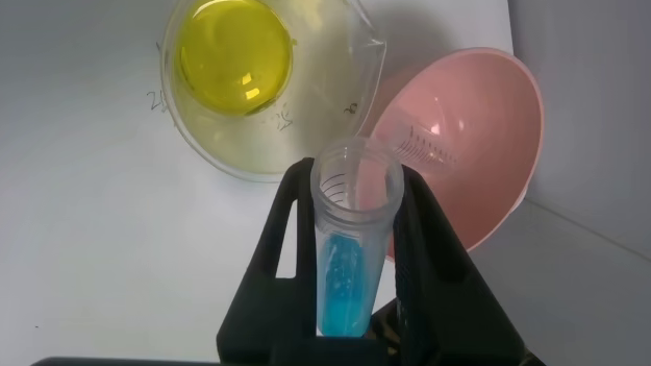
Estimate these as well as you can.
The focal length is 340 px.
<question>At what distance from the camera does the empty tube located at <435, 150> appear? (Unit: m) Roughly is fine. Leave out the unit.</question>
<answer>0.28</answer>
<question>At what distance from the camera does the pink bowl located at <493, 121> appear? (Unit: m) Roughly is fine. Leave out the unit.</question>
<answer>0.26</answer>
<question>At what distance from the camera does the surface at <479, 128> appear? (Unit: m) Roughly is fine. Leave out the unit.</question>
<answer>0.27</answer>
<question>At what distance from the camera does the surface at <133, 142> appear? (Unit: m) Roughly is fine. Leave out the unit.</question>
<answer>0.21</answer>
